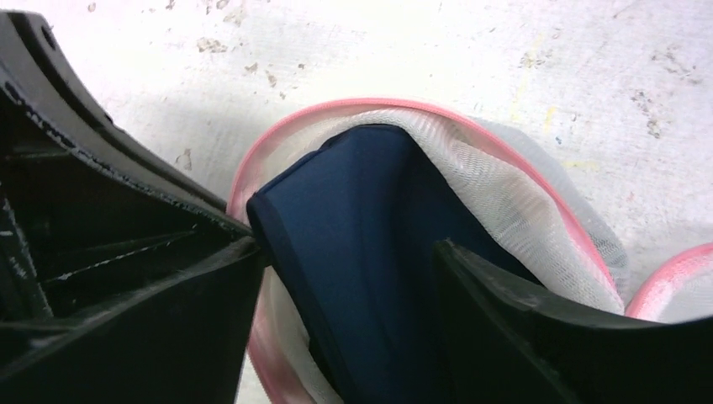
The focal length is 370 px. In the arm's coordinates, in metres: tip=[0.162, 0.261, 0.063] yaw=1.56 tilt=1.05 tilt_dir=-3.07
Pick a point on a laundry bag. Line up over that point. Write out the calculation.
Laundry bag: pixel (520, 214)
Spot straight below the gripper: (346, 246)
Offset right in the picture ≈ 0.067 m
Offset up in the picture ≈ 0.011 m
Picture right, in the arm's axes = (cos(yaw), sin(yaw)) = (cos(1.56), sin(1.56)) = (0.011, 1.000)
Picture up, in the arm's axes = (-sin(yaw), cos(yaw)) = (-1.000, 0.011)
Move = offset right × picture right + offset up × picture up = 0.067 × (0.011, 1.000) + 0.011 × (-1.000, 0.011) = (-0.010, 0.067) m
Goal = tip + move = (0.162, 0.261) + (-0.010, 0.067) = (0.152, 0.328) m
Length of the move = √((-0.010)² + 0.067²) = 0.068 m
Lined up before moving (within 0.02 m)? 0.068 ≥ 0.02, so no
